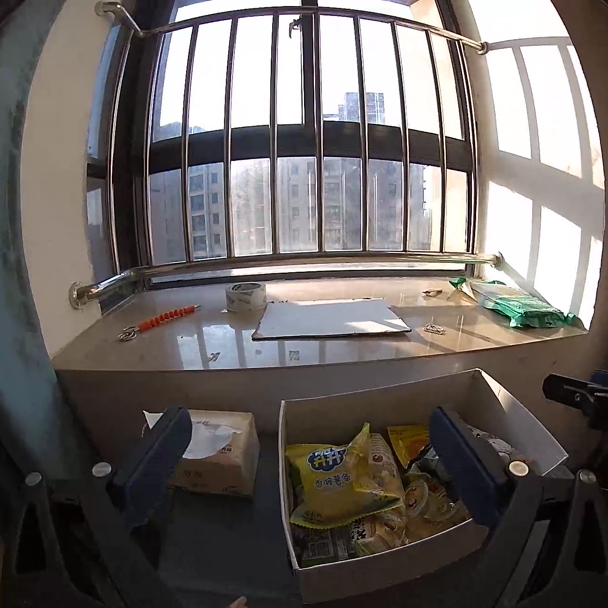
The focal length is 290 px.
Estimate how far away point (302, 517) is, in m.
0.21
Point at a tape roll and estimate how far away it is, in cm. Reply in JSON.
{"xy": [242, 296], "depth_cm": 63.0}
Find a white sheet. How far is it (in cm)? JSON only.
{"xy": [313, 317], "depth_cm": 57.5}
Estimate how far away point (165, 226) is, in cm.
75.8
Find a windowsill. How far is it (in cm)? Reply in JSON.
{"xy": [183, 345], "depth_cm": 47.2}
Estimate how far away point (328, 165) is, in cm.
72.4
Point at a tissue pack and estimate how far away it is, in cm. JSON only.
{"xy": [227, 471], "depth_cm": 28.9}
